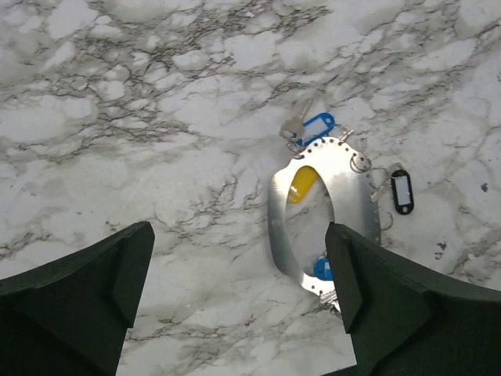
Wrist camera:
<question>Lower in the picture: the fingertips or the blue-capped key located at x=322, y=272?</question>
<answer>In the picture, the blue-capped key located at x=322, y=272 appears lower than the fingertips.</answer>
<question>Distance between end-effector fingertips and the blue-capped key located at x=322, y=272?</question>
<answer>It's 19.8 cm.</answer>
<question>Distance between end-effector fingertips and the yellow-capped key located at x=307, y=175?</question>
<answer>It's 19.4 cm.</answer>
